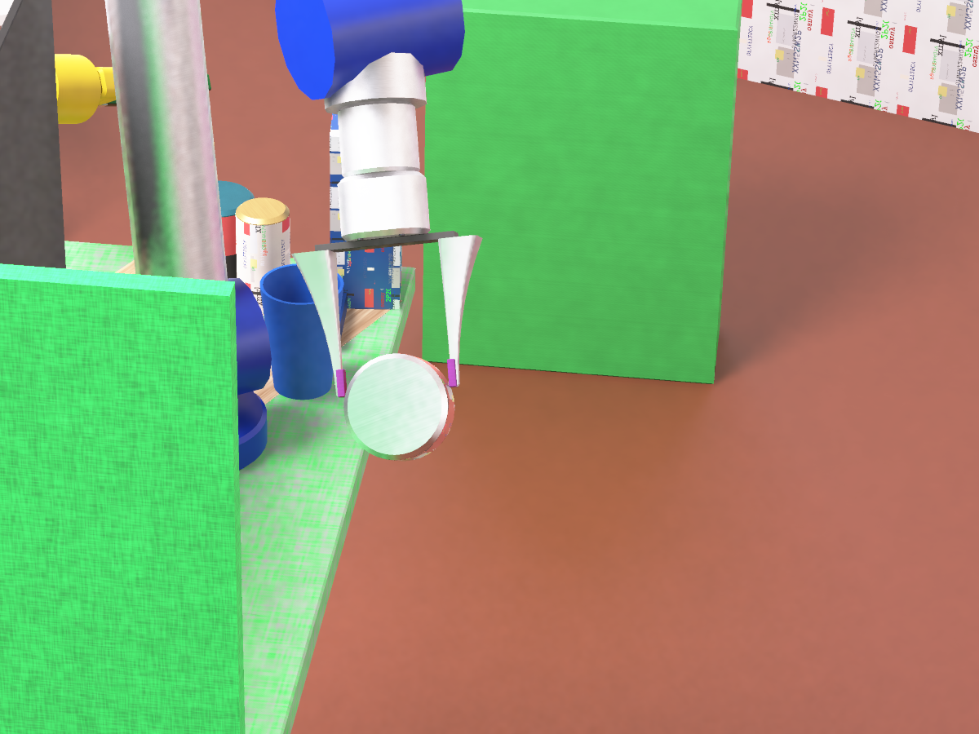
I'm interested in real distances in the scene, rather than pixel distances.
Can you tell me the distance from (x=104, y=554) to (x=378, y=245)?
41.0 centimetres

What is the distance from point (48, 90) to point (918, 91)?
10.272 feet

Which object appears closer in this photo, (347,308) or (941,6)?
(347,308)

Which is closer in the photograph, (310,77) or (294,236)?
(310,77)

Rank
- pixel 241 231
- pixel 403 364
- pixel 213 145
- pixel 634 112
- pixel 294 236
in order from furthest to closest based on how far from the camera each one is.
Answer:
pixel 294 236 → pixel 634 112 → pixel 241 231 → pixel 213 145 → pixel 403 364

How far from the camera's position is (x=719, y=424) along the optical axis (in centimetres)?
476.9

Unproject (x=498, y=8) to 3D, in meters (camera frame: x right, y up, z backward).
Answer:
(0.013, 0.525, -4.596)

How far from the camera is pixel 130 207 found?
2838mm

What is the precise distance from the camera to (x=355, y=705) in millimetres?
4143

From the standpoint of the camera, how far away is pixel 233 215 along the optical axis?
10.255ft

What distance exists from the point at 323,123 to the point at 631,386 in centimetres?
103.0

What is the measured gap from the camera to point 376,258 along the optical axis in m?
3.151

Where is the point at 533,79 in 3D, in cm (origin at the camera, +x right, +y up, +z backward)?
(6.5, 42.5, -463.6)

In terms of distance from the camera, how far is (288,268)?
9.923 feet

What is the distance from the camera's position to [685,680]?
13.803 ft

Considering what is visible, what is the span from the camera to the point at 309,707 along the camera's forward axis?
13.575ft

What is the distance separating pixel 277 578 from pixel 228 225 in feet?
1.617
